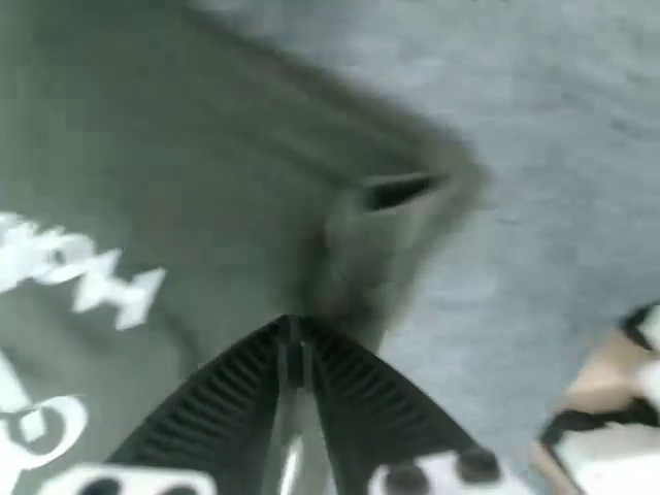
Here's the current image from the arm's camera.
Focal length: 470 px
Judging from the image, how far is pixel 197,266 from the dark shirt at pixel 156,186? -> Looks like 2.5 cm.
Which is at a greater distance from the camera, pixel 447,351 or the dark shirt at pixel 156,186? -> Pixel 447,351 is further.
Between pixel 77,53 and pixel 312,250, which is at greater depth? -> Pixel 312,250 sits farther back.
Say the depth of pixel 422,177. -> 12.0 cm.
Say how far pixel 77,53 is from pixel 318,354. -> ~8.7 cm
